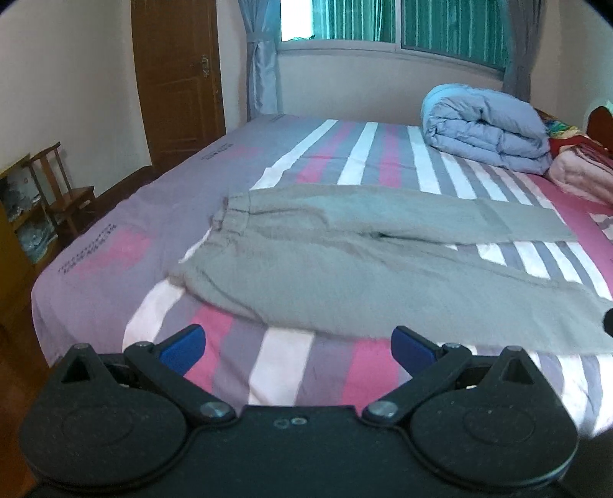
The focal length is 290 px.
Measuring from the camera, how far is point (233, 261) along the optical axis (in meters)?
0.42

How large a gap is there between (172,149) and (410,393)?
2.73 meters

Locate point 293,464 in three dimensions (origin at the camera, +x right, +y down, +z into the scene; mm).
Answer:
(-1, 39, 44)

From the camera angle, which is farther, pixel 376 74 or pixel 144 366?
pixel 376 74

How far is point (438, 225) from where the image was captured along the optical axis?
1.686 ft

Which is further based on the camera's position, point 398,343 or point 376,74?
point 376,74

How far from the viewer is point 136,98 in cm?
201.8

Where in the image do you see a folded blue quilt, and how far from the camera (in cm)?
[487,126], 79.5 cm

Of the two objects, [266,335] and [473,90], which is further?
[473,90]

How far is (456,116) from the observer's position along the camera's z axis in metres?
0.82

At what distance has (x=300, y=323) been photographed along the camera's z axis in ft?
1.11

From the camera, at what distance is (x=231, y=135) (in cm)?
111.5

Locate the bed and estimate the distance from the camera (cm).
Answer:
(284, 368), 29.7 cm

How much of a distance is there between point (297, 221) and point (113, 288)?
344mm

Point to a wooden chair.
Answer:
[61, 192]

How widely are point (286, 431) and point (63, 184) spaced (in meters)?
2.41

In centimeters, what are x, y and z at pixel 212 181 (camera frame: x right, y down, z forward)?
(-23.2, -21.6, 71.7)

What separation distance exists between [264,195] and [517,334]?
541 millimetres

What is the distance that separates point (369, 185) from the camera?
0.64 meters

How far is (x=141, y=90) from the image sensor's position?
197.2cm
